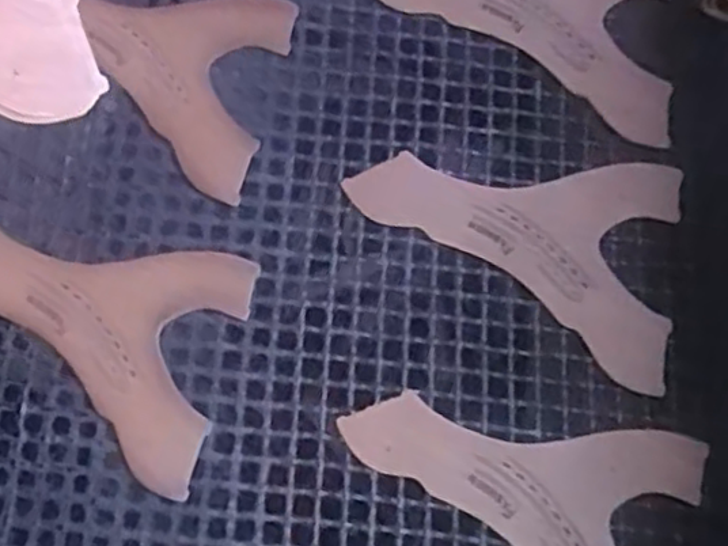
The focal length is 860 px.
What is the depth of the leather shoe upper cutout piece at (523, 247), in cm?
58.2
